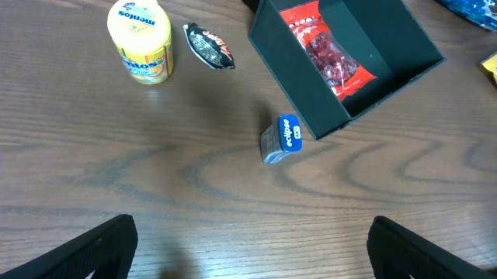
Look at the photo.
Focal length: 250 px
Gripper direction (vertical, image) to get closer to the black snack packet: up.
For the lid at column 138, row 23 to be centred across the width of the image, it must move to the right.
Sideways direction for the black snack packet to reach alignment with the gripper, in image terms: right.
